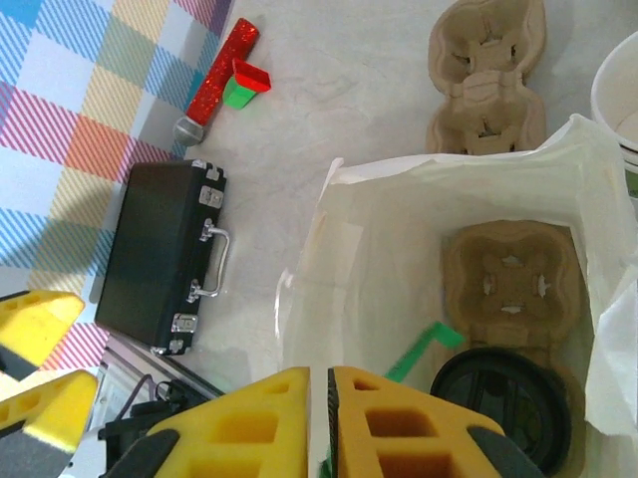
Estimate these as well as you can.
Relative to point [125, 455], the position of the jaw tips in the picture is higher.
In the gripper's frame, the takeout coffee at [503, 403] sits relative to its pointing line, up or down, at 138 mm down.
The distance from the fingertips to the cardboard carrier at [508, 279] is 336 mm.
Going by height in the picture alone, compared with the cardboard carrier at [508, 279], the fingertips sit lower.
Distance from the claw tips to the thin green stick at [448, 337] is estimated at 291 mm.
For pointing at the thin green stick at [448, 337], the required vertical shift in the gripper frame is down.
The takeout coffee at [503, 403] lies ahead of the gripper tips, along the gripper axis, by 115 mm.
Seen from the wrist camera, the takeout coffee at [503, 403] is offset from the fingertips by 123 mm to the right.
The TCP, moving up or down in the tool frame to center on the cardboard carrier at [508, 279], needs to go 126 mm down.
